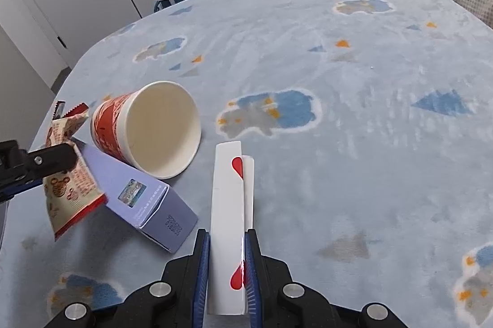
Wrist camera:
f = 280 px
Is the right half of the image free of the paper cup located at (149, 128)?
Yes
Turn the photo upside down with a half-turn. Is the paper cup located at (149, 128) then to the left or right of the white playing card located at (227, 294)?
Right
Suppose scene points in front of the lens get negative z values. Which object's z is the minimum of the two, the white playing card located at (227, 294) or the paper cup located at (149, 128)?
The paper cup
